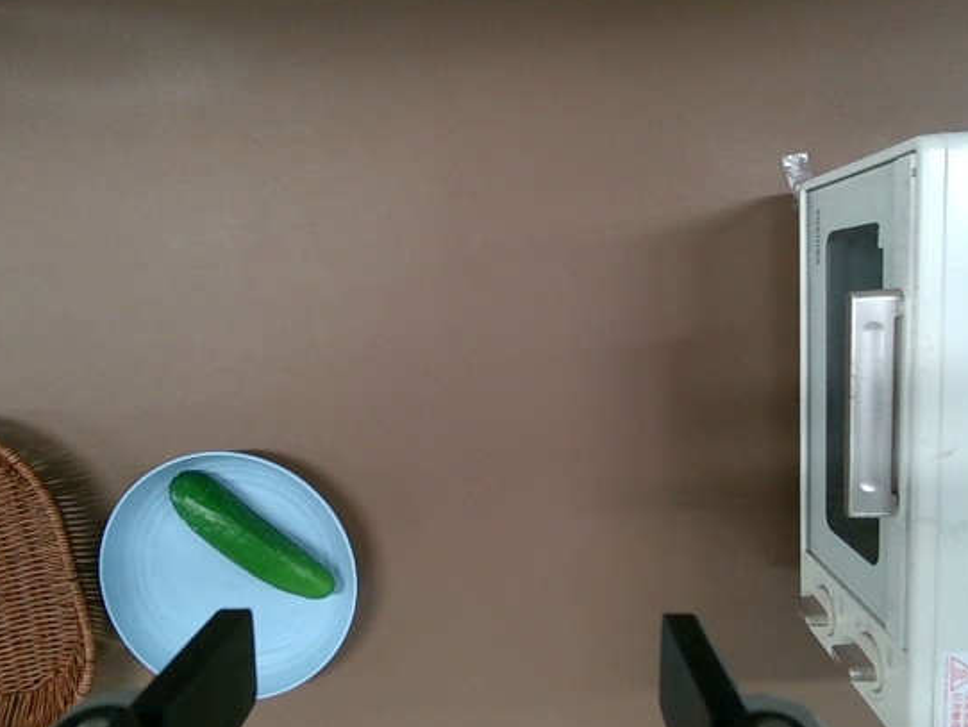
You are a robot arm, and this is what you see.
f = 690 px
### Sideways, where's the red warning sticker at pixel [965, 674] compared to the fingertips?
27.1 centimeters to the right

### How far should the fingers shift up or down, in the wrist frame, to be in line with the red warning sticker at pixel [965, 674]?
14.8 centimeters down

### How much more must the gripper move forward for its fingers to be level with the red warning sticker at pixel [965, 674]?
approx. 22.4 centimeters

